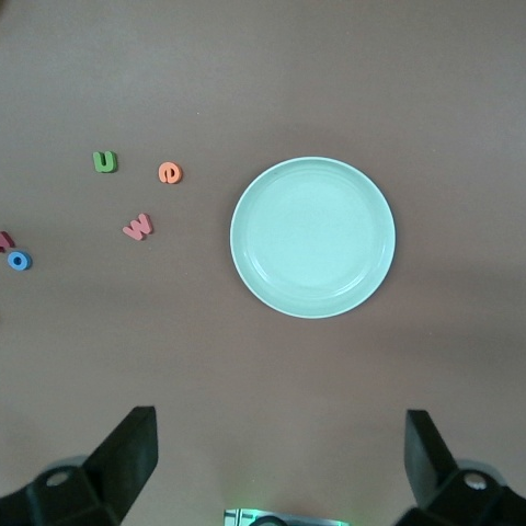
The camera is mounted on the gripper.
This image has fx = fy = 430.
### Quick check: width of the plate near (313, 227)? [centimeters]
The plate near (313, 227): about 19.8 centimetres.

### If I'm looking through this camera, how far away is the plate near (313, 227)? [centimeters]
52.8 centimetres, roughly.

